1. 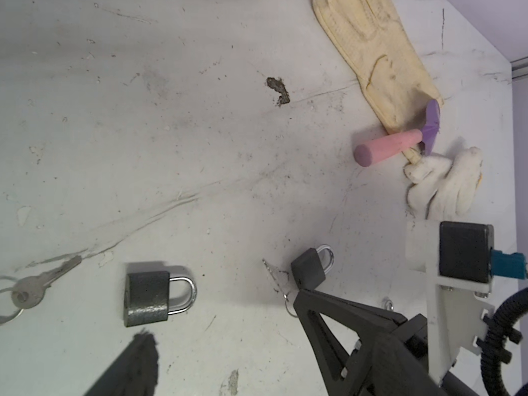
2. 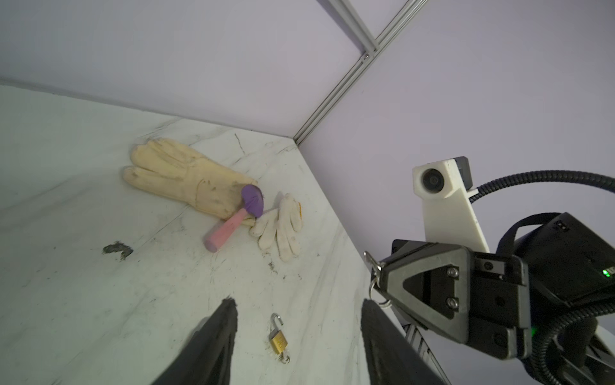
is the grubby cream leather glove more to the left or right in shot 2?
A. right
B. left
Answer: B
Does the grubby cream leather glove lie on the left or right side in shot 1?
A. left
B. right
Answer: B
